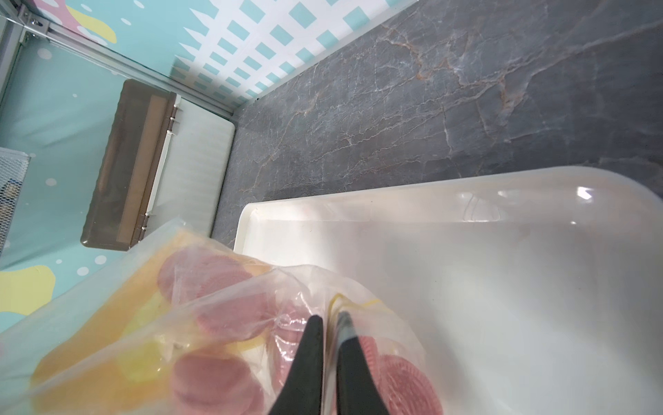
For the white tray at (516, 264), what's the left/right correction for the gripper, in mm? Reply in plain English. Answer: To line the gripper up with the white tray at (516, 264), it needs to move 101 mm to the right.
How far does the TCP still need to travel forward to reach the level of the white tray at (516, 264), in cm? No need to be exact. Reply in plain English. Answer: The forward offset of the white tray at (516, 264) from the gripper's fingertips along the approach axis is 3 cm.
